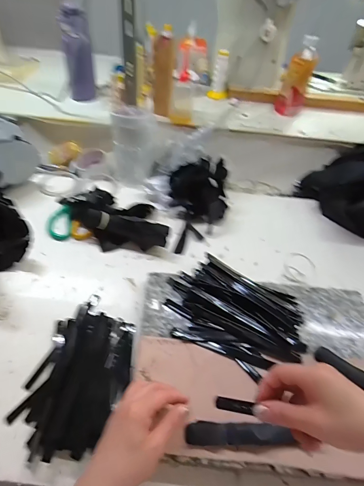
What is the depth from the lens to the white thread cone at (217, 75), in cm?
89.6
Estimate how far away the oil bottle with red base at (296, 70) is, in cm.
81.0
